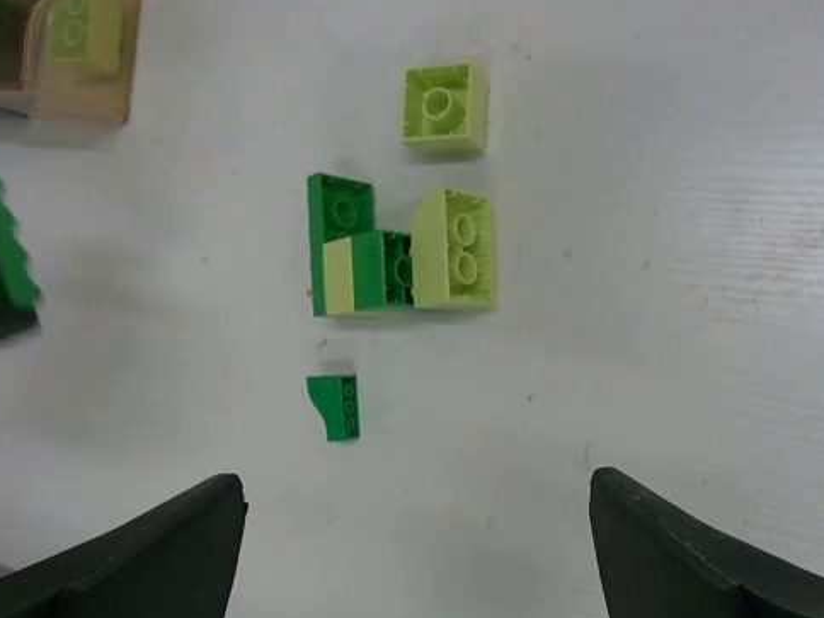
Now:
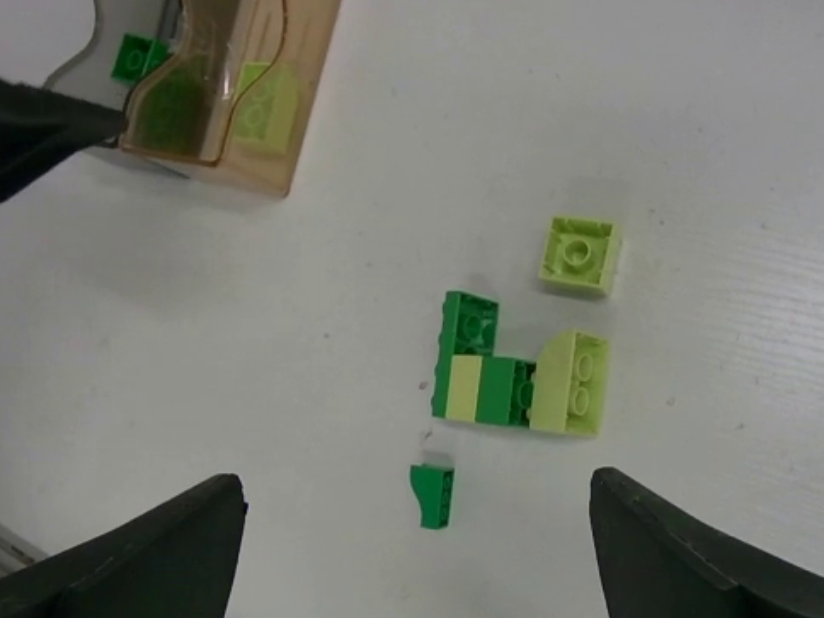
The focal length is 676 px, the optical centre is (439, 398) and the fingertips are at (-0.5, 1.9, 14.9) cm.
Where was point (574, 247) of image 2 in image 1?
[433, 99]
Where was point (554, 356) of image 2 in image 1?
[427, 222]
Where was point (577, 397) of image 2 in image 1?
[461, 263]
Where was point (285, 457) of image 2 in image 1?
[181, 399]
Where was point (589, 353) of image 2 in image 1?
[468, 214]
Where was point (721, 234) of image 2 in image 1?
[592, 56]
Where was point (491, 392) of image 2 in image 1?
[364, 272]
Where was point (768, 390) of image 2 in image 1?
[667, 218]
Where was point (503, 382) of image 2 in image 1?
[373, 257]
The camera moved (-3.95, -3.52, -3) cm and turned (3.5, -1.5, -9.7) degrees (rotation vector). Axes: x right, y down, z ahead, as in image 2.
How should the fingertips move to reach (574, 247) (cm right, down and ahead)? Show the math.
Same point in image 1: (433, 99)
Lens distortion: small
Without the rotation = (433, 99) rotated by (-3.5, 1.5, 9.7) degrees = (496, 151)
Shift in y = 151 - 247 = -96 px
Pixels from centre = 151 - 398 = -247 px
Depth = (focal length · move down - pixels from centre · move ahead) / shift = (676 · (-3.52) - (-247) · (-3)) / (-96) = (-2379.52 - 741) / (-96) = -3120.52 / (-96) = 32.5 cm
Right of the camera = (x - centre x) · depth / focal length = (574 - 439) · 32.5 / 676 = 6.5 cm
Down from the camera = (y - centre y) · depth / focal length = (247 - 398) · 32.5 / 676 = -7.3 cm
Offset = (right, down, depth) - fingertips = (6.5, -7.3, 32.5) - (-0.5, 1.9, 14.9) = (7.0, -9.2, 17.6) cm
Would the fingertips close on that exact spot? no
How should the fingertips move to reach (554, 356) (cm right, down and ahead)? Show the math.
Same point in image 1: (427, 222)
Lens distortion: small
Without the rotation = (427, 222) rotated by (-3.5, 1.5, 9.7) degrees = (471, 267)
Shift in y = 267 - 356 = -89 px
Pixels from centre = 267 - 398 = -131 px
Depth = (focal length · move down - pixels from centre · move ahead) / shift = (676 · (-3.52) - (-131) · (-3)) / (-89) = (-2379.52 - 393) / (-89) = -2772.52 / (-89) = 31.2 cm
Right of the camera = (x - centre x) · depth / focal length = (554 - 439) · 31.2 / 676 = 5.3 cm
Down from the camera = (y - centre y) · depth / focal length = (356 - 398) · 31.2 / 676 = -1.9 cm
Offset = (right, down, depth) - fingertips = (5.3, -1.9, 31.2) - (-0.5, 1.9, 14.9) = (5.8, -3.8, 16.3) cm
Would the fingertips close on that exact spot? no
